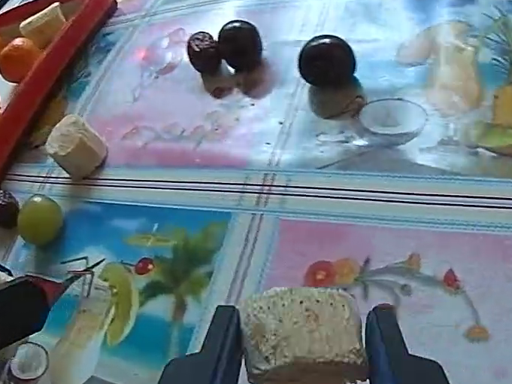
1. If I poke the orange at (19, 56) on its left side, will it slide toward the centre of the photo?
yes
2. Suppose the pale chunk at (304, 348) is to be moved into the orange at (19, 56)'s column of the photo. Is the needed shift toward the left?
yes
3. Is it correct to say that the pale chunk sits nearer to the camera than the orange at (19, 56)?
yes
